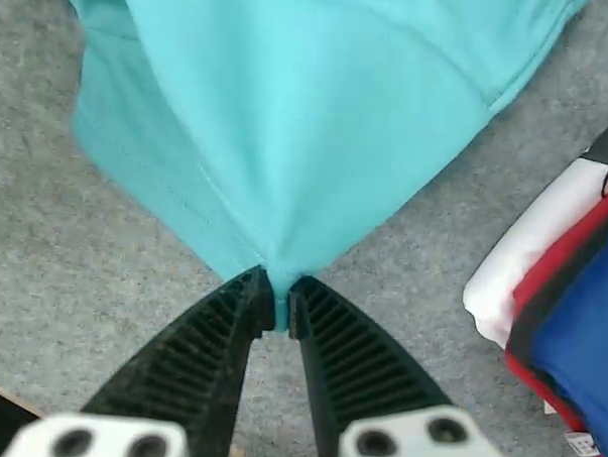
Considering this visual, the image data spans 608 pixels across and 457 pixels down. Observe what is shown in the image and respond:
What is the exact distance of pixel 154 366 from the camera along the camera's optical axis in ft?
0.30

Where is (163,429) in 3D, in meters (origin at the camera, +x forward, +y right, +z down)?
(0.075, -0.023, 0.032)

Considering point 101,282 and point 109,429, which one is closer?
point 109,429

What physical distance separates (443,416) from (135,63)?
173 mm

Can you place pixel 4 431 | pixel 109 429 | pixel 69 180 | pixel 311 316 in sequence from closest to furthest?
1. pixel 109 429
2. pixel 311 316
3. pixel 69 180
4. pixel 4 431

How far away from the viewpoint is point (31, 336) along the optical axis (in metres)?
0.25

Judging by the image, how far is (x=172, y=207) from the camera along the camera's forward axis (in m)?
0.21

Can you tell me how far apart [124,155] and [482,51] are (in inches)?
6.00

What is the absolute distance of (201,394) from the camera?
0.285 ft

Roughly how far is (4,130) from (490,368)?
0.27 m

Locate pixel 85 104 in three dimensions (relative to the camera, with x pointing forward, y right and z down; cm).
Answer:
(19.5, -9.3, -5.3)

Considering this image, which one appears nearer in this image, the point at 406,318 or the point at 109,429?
the point at 109,429

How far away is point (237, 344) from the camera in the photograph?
0.345 feet

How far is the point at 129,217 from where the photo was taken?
21.7cm

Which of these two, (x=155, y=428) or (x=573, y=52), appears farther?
(x=573, y=52)

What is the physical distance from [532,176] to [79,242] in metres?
0.21

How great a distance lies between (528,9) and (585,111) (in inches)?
2.20

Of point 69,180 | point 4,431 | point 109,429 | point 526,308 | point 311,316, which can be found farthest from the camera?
point 4,431

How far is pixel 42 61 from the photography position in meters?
0.19

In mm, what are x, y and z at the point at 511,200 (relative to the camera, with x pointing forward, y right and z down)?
(210, 95, -13)

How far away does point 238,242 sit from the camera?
0.701 ft

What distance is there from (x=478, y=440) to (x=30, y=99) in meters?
0.21

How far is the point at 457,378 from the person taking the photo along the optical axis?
0.25m
